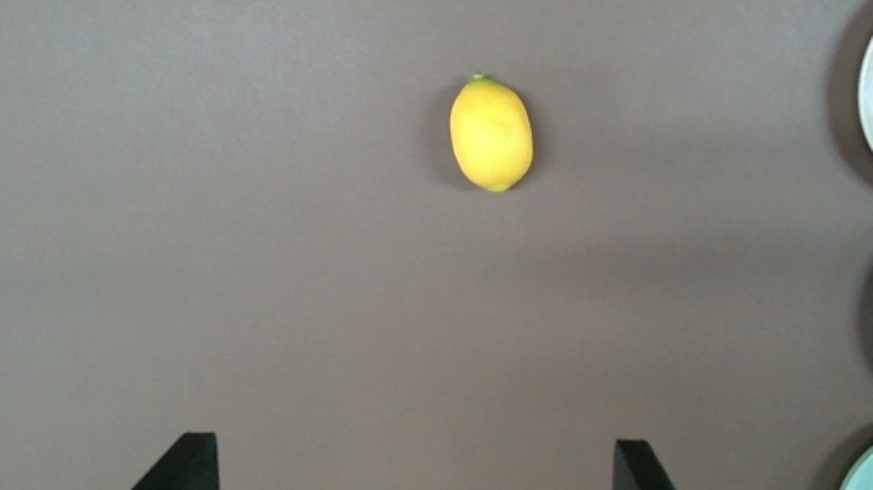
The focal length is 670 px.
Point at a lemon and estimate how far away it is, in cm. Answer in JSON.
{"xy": [491, 123], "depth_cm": 50.4}
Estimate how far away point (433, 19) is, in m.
0.545
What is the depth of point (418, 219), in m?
0.575
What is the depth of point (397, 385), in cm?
60.2
